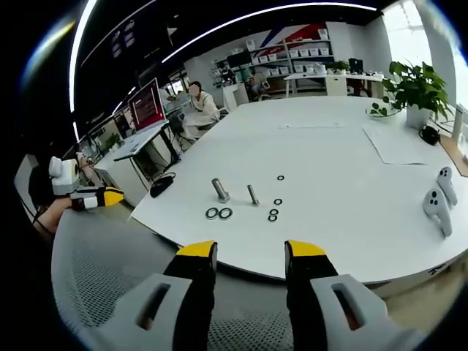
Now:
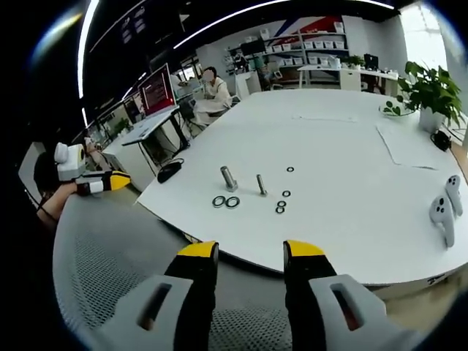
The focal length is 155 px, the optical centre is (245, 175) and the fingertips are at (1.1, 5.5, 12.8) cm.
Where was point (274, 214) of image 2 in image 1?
[267, 222]
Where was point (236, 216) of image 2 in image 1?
[230, 227]
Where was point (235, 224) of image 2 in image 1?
[230, 234]
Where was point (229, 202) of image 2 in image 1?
[222, 213]
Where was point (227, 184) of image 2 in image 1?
[219, 196]
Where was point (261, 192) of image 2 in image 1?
[253, 202]
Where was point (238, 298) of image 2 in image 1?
[238, 307]
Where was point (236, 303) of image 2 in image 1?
[236, 312]
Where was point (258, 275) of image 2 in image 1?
[256, 283]
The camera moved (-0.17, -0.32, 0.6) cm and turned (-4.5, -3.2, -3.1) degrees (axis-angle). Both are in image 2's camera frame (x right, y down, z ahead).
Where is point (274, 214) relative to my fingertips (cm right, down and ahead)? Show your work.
Same point in image 1: (267, 222)
Lens distortion: small
Corrected for the turn = (267, 222) rotated by (4.5, 3.2, 3.1) degrees = (273, 211)
Parallax in y = 211 − 214 = -3 px, too small to triangulate
Estimated depth ≈ 30.9 cm
Right of the camera ≈ 6.1 cm
Down from the camera ≈ 8.1 cm
Offset = (right, down, depth) − fingertips = (6.1, 8.1, 30.9) − (1.1, 5.5, 12.8) = (5.0, 2.6, 18.1) cm
Between the fingers? no
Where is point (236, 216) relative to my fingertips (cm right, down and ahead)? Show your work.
Same point in image 1: (230, 227)
Lens distortion: small
Corrected for the turn = (230, 227) rotated by (4.5, 3.2, 3.1) degrees = (237, 213)
Parallax in y = 213 − 216 = -3 px, too small to triangulate
Estimated depth ≈ 33.0 cm
Right of the camera ≈ -1.9 cm
Down from the camera ≈ 9.2 cm
Offset = (right, down, depth) − fingertips = (-1.9, 9.2, 33.0) − (1.1, 5.5, 12.8) = (-3.0, 3.7, 20.2) cm
Between the fingers? no
